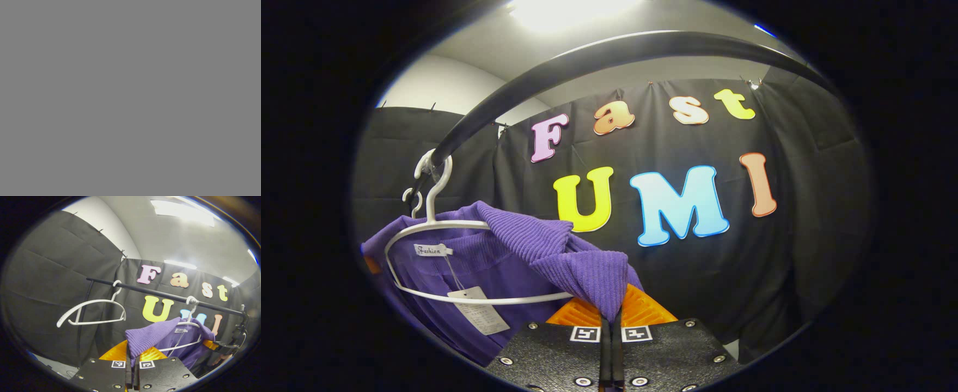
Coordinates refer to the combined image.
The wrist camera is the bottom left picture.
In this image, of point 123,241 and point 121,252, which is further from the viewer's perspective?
point 123,241

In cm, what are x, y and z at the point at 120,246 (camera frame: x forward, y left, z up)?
(148.6, 19.3, 106.7)

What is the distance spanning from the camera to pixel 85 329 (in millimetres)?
793

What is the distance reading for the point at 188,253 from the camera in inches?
67.25

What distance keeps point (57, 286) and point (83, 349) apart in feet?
2.756

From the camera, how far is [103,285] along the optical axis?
1.029 meters

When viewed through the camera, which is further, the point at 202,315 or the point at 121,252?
the point at 121,252

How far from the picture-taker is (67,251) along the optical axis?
573 mm

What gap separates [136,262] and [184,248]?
1.544 meters

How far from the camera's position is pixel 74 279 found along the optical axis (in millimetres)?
723

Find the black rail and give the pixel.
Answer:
[163, 295]

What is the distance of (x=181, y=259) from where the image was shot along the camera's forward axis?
2078 mm

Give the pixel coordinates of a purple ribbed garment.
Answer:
(152,334)

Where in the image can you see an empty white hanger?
[93,311]

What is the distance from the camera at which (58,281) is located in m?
0.573

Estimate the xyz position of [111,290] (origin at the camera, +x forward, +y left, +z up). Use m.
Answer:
(1.088, 0.249, 0.046)

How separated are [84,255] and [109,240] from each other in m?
0.513

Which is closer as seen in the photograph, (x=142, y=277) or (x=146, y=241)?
(x=142, y=277)

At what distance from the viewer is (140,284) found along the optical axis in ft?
3.522

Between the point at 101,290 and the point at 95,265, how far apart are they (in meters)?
0.346
